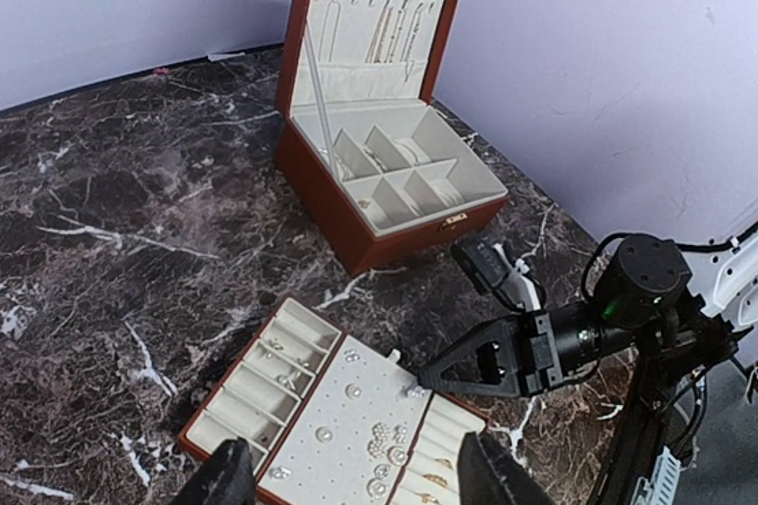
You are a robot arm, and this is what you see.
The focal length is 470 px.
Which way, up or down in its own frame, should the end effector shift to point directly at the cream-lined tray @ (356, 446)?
down
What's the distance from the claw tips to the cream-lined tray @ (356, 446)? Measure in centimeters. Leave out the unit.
25.5
